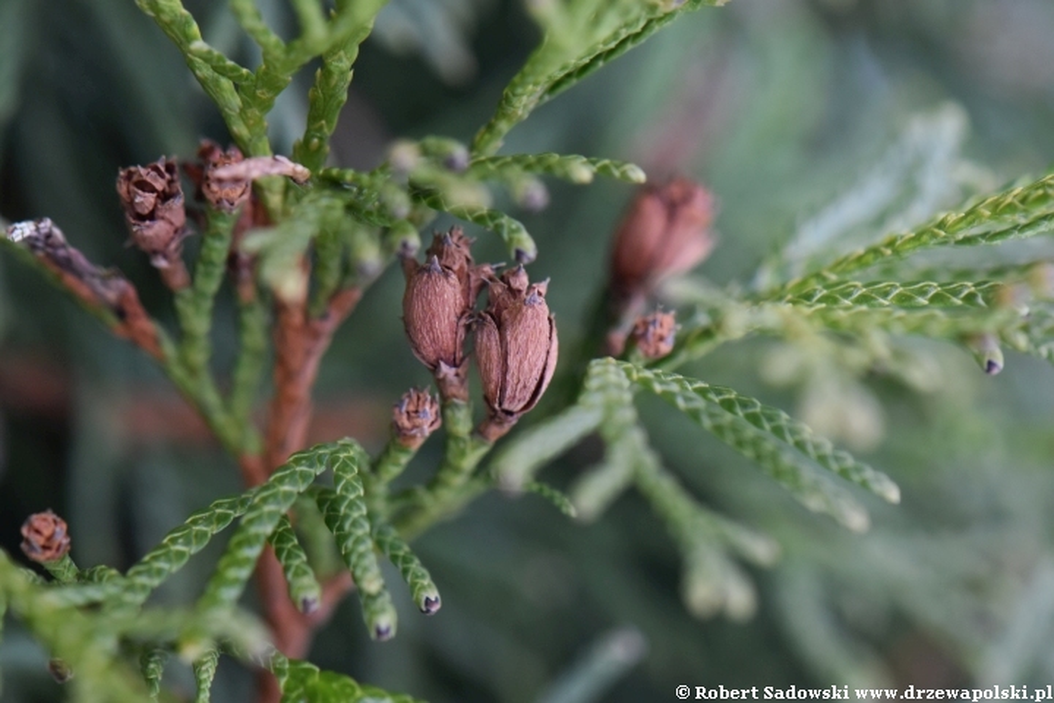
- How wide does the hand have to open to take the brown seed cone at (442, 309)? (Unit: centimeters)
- 0.5 cm
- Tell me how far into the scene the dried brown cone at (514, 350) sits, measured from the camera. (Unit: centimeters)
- 9.7 cm
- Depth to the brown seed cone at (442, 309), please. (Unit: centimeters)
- 9.7 cm
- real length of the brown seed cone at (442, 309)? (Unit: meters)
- 0.011 m
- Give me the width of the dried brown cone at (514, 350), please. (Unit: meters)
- 0.005 m
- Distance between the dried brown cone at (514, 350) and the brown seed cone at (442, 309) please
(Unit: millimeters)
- 6 mm
